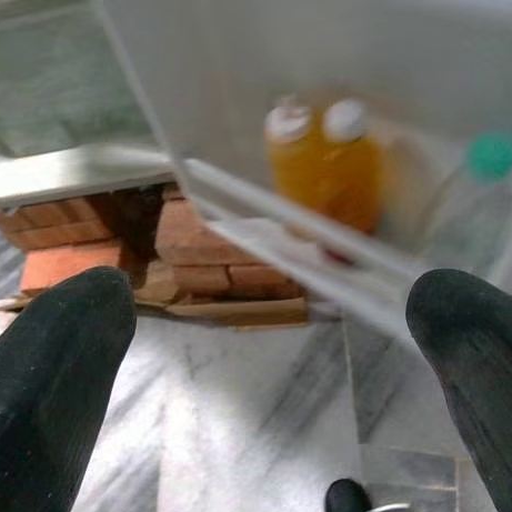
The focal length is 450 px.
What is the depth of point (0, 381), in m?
0.06
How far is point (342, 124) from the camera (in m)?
0.39
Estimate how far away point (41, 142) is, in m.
0.79
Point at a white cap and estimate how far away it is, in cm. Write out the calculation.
Position in the image: (345, 121)
Endpoints: (323, 121), (368, 121)
Apparent span = 368 - 323 = 45 px
True span ≈ 3.8 cm
Depth = focal length · true span / apparent span = 450 · 3.8 / 45 = 38.0 cm
